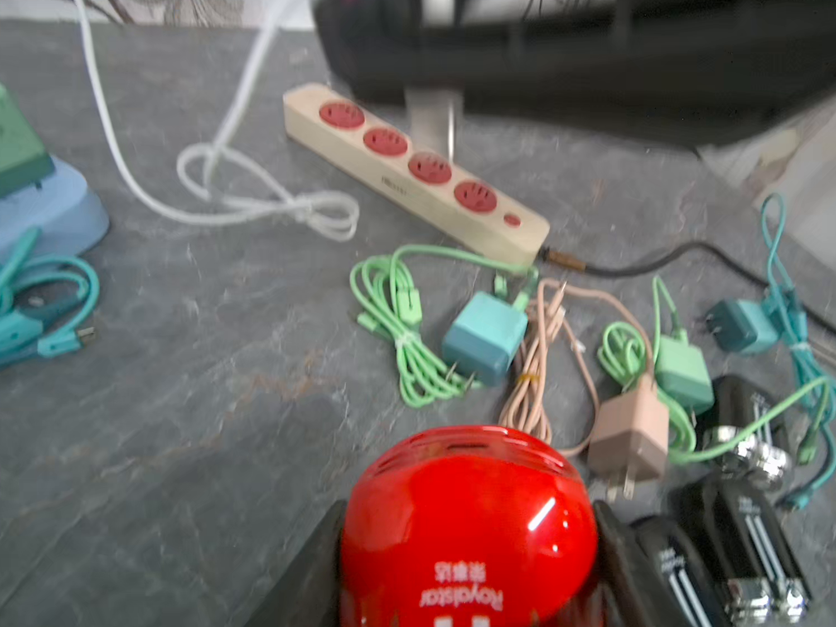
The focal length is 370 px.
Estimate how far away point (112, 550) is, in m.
0.155
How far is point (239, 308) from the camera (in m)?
0.228
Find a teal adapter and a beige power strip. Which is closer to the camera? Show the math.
Teal adapter: at (485, 334), depth ≈ 22.3 cm
Beige power strip: at (429, 186), depth ≈ 30.2 cm
Compare the depths: 22.3 < 30.2
Answer: teal adapter
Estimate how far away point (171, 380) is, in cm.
19.6
